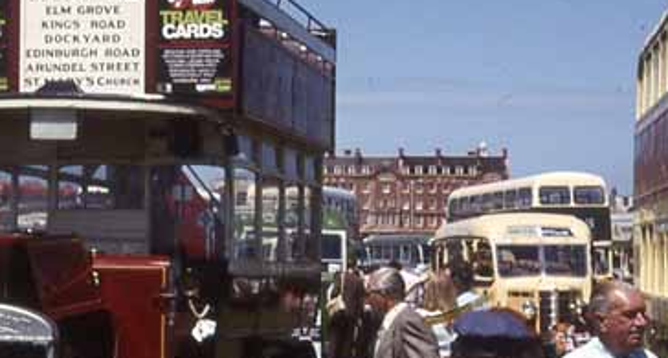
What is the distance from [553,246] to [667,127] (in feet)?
54.0

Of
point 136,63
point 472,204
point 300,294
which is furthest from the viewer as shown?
point 472,204

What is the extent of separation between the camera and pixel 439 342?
893 cm

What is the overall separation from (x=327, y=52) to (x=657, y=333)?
13.3ft

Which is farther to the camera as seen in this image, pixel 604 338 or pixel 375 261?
pixel 375 261

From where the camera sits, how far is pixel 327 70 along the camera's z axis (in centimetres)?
1509

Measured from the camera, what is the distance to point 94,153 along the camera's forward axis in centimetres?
1117

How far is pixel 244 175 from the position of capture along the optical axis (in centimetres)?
1168

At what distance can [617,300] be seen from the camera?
19.8 ft

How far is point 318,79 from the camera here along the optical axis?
574 inches

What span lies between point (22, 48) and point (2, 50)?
0.14 metres

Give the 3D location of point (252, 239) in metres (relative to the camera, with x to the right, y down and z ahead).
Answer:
(-0.62, 0.46, 12.01)

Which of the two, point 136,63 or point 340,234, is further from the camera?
point 340,234

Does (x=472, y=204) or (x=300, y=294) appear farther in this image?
(x=472, y=204)

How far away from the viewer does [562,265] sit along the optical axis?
29.7 metres

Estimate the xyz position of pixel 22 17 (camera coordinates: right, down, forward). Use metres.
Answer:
(-2.15, -1.12, 11.14)

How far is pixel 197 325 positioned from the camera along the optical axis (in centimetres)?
1070

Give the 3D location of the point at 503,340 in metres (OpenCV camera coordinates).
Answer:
(0.52, 0.49, 4.82)

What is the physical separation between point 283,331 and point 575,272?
17430mm

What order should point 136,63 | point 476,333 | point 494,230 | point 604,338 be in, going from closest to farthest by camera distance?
point 476,333 < point 604,338 < point 136,63 < point 494,230

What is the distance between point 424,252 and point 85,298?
39.1m

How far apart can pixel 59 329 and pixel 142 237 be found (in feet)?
5.75

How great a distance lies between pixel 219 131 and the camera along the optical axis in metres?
11.2
